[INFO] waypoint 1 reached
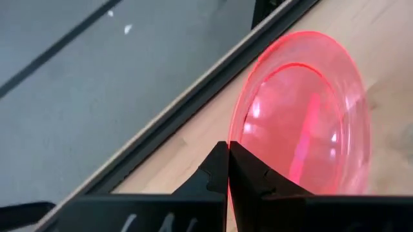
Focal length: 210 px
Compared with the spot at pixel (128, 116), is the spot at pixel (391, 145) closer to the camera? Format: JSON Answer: {"result": true}
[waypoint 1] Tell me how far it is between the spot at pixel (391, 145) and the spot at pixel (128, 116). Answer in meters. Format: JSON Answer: {"result_m": 1.19}
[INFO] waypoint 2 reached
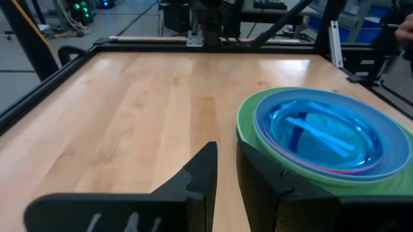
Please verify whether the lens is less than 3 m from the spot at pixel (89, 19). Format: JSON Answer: {"result": false}
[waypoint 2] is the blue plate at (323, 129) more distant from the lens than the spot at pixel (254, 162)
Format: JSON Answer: {"result": true}
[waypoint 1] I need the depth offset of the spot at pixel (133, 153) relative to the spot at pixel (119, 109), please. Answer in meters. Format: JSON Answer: {"result_m": -1.00}
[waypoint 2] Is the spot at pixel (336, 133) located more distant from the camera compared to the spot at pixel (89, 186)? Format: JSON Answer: {"result": true}
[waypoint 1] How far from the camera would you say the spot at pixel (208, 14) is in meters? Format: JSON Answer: {"result_m": 1.32}
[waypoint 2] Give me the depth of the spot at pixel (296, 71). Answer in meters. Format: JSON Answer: {"result_m": 0.57}
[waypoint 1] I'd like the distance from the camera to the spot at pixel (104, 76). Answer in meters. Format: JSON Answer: {"result_m": 1.28}
